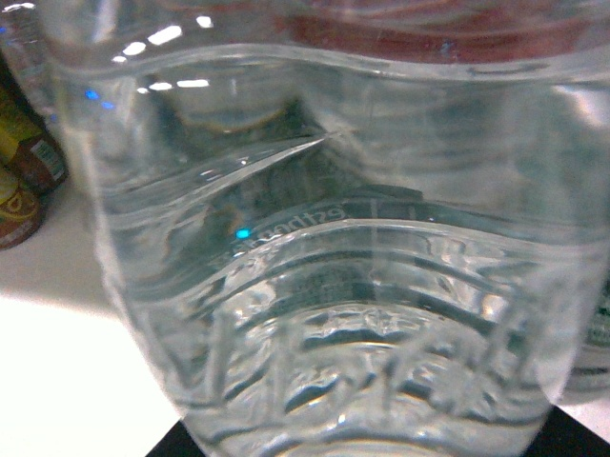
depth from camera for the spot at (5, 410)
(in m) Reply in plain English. Measured from the camera, the spot at (5, 410) is 0.222 m away.
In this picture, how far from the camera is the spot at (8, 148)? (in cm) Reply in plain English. From where the picture was taken, the spot at (8, 148) is about 30.8 cm away.
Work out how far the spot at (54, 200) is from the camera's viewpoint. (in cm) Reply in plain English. The spot at (54, 200) sits 35.9 cm from the camera.
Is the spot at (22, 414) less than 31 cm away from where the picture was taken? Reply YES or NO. YES
